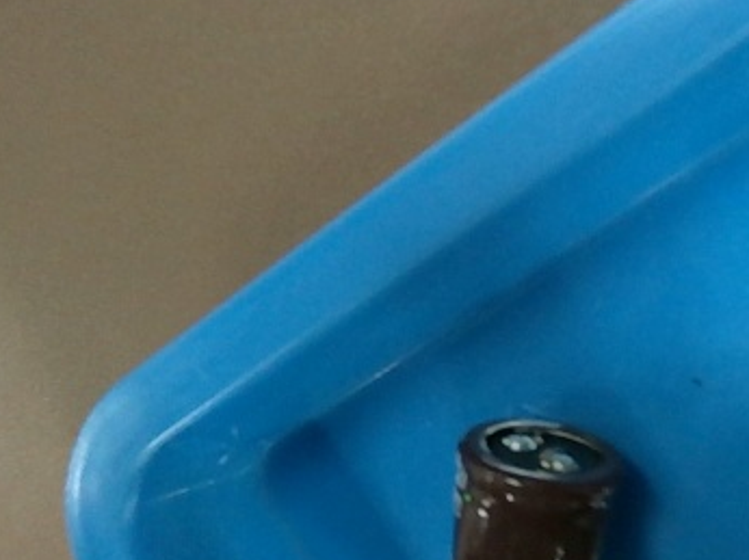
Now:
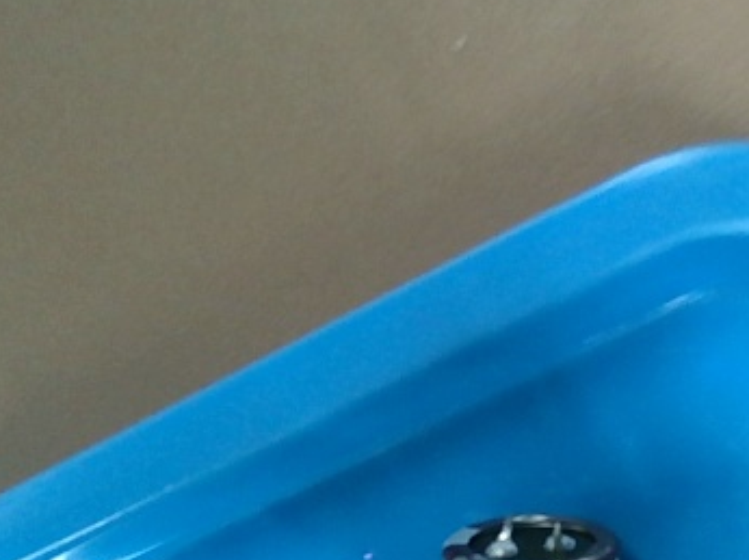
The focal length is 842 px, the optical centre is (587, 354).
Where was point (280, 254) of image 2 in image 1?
out of view
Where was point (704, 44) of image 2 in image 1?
out of view
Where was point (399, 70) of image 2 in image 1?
out of view
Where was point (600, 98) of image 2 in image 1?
out of view
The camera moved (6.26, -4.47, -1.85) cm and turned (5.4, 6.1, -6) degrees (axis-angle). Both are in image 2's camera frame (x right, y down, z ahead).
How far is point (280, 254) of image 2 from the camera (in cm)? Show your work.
In image 1: out of view, so can't triangulate
Depth ≈ 16.6 cm
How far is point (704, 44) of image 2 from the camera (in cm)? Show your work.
In image 1: out of view, so can't triangulate
Depth ≈ 15.2 cm
